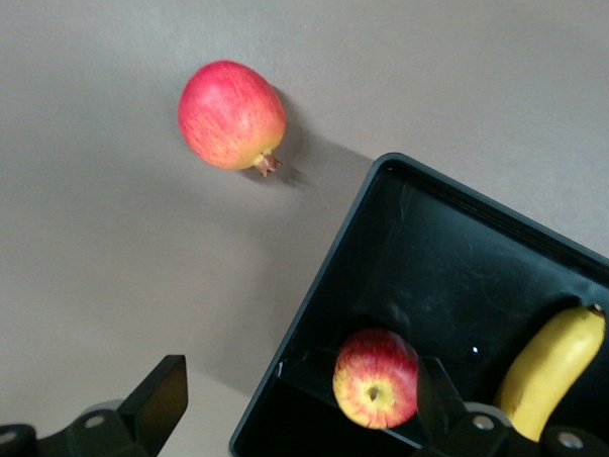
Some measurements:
how far is the hand from the box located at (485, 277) at the finger tips
(in mm) Answer in JSON.
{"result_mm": 227}
how far is the hand from the pinkish-red fruit at the finger tips
(in mm) Answer in JSON.
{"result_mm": 178}
how far is the hand from the banana at the finger tips
(in mm) Answer in JSON.
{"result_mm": 237}
how far is the hand from the apple at the finger tips
(in mm) Answer in JSON.
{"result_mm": 143}
